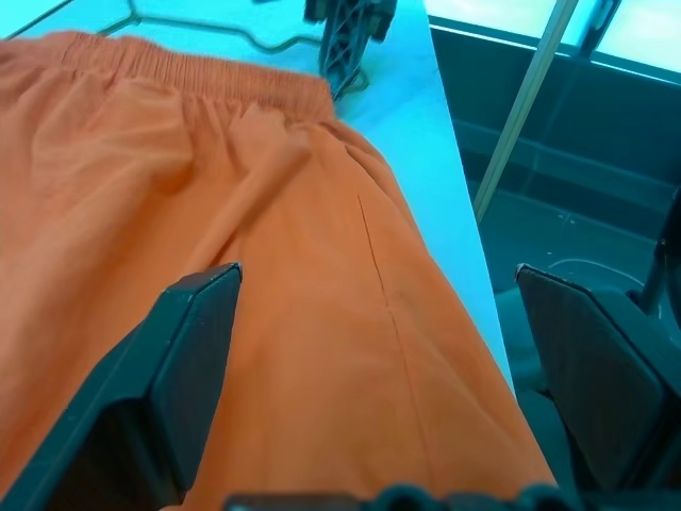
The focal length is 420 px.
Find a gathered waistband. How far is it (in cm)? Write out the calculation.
Pixel: (129, 58)
Opposite edges: (32, 39), (331, 101)
Size in the image = sqrt((331 - 32)^2 + (101 - 39)^2) = 305 px
Actual size ≈ 18.9 cm
Distance from the camera = focal length * actual size / size in the image = 420 * 18.9 / 305 = 26.0 cm
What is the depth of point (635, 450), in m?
0.07
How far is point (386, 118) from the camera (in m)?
0.29
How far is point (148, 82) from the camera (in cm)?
24.2
